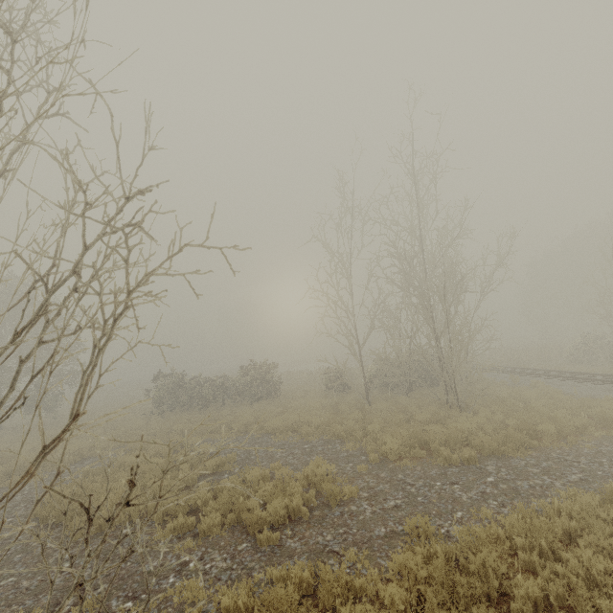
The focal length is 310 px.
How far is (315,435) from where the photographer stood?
14398 millimetres

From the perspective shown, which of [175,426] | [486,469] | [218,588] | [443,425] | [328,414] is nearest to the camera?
[218,588]

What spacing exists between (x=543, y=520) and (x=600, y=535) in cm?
105

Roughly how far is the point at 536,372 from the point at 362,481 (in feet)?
63.7

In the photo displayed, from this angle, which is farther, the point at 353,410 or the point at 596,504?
the point at 353,410

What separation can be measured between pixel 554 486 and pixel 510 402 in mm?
7202

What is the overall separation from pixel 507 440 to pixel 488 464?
1.58 meters

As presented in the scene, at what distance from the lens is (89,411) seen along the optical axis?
92.2ft

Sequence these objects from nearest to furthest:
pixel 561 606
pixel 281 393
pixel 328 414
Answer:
pixel 561 606
pixel 328 414
pixel 281 393

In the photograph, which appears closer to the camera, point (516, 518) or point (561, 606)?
point (561, 606)

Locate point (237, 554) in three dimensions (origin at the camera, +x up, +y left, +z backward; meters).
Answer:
(-5.33, 1.50, -6.60)

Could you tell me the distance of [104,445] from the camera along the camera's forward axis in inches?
648

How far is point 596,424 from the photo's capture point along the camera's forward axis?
11.9 m

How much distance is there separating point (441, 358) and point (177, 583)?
1460cm

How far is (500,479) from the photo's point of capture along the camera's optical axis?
8.54 metres

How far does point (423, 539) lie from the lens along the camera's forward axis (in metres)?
5.77

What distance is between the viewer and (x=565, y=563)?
5.17m

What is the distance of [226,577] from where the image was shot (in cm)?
595

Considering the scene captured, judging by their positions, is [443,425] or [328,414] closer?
[443,425]

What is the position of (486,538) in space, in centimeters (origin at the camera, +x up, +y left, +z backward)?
(-409, -316, -539)

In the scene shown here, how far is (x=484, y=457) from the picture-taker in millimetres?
10109
